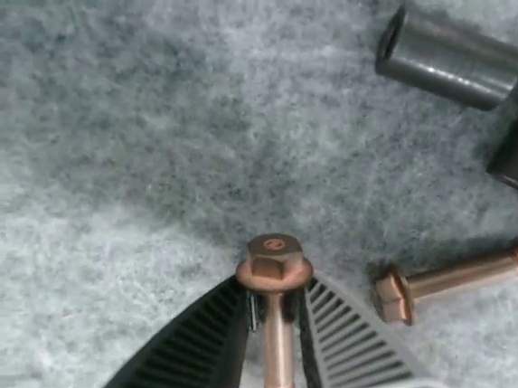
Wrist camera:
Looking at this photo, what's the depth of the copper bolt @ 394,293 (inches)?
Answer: 5.0 inches.
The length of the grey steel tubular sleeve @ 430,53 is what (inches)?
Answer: 1.5 inches.
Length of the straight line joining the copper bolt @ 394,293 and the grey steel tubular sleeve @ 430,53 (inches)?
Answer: 2.7 inches.
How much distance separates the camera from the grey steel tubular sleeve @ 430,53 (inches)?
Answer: 4.2 inches.
